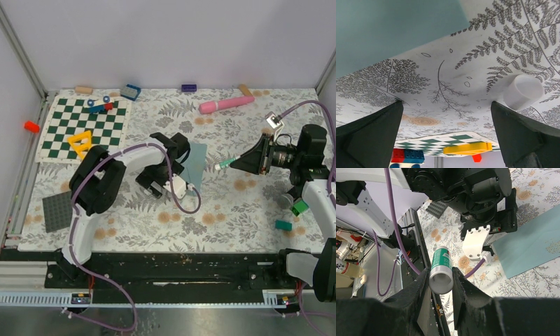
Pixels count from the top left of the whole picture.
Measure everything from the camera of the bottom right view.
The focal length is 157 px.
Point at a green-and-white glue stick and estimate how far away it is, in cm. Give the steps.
Location: (440, 260)
Edge pixels: (430, 271), (451, 269)
Span in the image = sqrt((451 - 430)^2 + (271 - 269)^2) = 21 px
Actual span ≈ 1.7 cm
Distance from the camera = focal length * actual span / span in the image = 157 * 1.7 / 21 = 12.7 cm
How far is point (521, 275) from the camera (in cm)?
32.8
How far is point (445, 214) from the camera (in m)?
0.62
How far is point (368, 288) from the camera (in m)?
0.81
